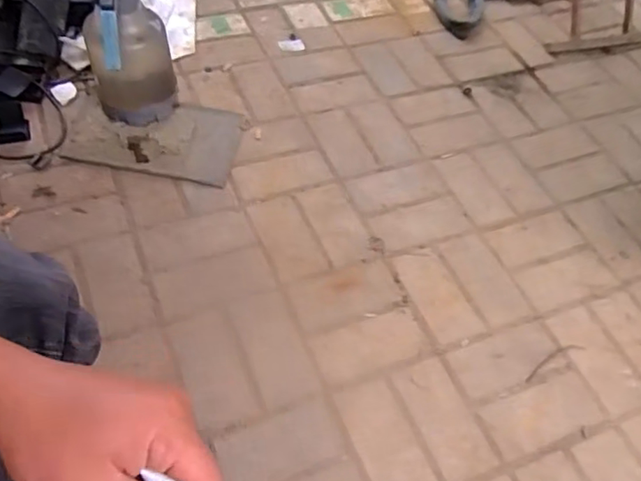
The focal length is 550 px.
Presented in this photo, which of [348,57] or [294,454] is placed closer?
[294,454]

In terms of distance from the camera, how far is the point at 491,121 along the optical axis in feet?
3.99

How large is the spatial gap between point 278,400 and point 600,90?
3.447 feet

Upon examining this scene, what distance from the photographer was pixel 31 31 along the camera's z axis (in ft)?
3.84

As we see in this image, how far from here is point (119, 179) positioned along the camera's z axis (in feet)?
3.34

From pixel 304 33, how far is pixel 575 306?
0.87 metres

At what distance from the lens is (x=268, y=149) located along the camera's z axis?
3.622 feet

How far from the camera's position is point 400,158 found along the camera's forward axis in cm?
112.8

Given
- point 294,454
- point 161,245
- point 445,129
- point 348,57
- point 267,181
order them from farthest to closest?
point 348,57 > point 445,129 > point 267,181 > point 161,245 > point 294,454

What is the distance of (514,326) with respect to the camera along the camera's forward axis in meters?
0.90

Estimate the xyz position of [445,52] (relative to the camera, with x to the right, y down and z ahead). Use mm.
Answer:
(300, -441, 1349)

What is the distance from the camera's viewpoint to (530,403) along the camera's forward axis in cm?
81.3

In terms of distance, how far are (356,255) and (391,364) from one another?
0.21 m

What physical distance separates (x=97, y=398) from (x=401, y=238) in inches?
31.16

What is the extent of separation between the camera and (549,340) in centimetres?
88.6

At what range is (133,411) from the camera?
0.787 ft

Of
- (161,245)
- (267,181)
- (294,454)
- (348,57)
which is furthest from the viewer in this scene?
(348,57)

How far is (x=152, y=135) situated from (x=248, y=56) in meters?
0.32

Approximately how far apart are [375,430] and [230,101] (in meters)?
0.76

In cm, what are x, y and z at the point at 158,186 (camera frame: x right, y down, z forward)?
(-29.6, -9.5, 102.3)

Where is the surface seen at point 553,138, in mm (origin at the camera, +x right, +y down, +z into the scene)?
(502, -214, 1195)

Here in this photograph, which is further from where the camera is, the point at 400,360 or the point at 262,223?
the point at 262,223

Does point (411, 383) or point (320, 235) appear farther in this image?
point (320, 235)
